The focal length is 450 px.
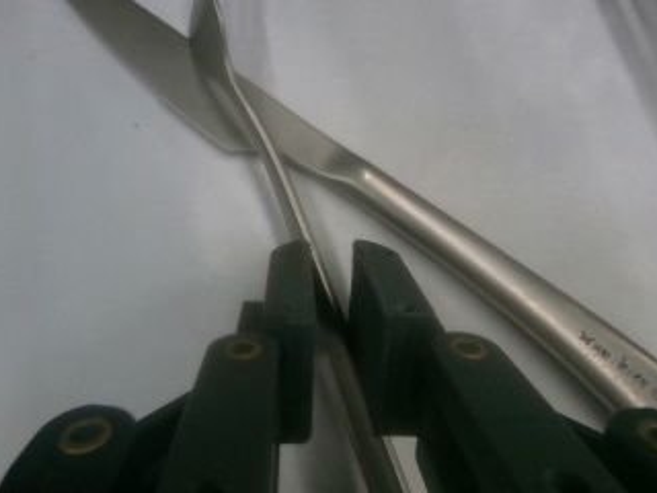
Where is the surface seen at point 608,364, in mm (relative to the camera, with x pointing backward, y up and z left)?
(-97, -25, -58)

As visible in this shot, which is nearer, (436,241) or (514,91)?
(436,241)

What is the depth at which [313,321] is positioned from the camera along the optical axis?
71 millimetres

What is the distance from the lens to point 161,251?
11.4 cm

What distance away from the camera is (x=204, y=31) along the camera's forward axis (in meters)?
0.13

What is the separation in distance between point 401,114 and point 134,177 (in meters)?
0.08

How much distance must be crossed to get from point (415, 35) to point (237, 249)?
0.09 m

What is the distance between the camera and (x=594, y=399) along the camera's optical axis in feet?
0.33

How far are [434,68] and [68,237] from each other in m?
0.12

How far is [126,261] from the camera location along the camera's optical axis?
4.40 inches

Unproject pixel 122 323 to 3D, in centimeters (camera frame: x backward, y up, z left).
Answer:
(-10.8, -1.9, 5.2)

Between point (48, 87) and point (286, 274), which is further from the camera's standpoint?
point (48, 87)

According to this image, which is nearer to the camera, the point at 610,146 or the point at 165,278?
the point at 165,278

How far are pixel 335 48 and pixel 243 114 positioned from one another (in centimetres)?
3.6

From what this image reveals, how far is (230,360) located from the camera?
2.48 inches

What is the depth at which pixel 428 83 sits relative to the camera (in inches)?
5.40

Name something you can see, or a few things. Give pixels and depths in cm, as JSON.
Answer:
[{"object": "knife", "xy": [432, 220], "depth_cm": 11.7}]

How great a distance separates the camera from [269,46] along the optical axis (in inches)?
5.24
